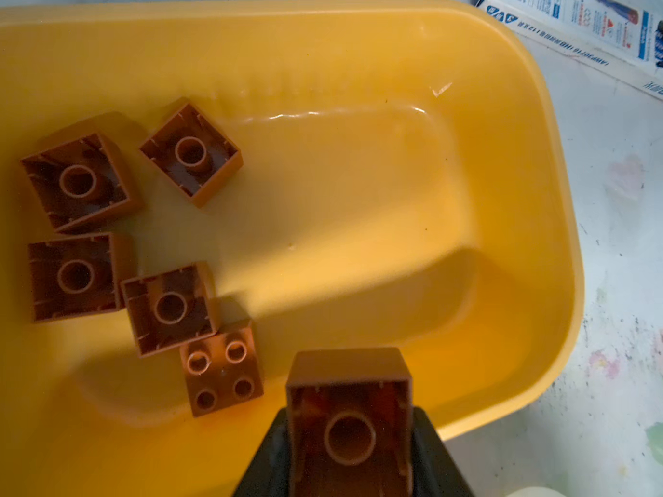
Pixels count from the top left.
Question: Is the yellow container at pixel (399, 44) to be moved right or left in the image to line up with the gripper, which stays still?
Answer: left

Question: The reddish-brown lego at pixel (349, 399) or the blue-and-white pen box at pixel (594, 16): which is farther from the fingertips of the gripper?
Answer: blue-and-white pen box

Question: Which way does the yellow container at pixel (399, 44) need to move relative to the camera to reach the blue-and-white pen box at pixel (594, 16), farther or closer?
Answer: farther

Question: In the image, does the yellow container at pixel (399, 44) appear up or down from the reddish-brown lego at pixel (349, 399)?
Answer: up

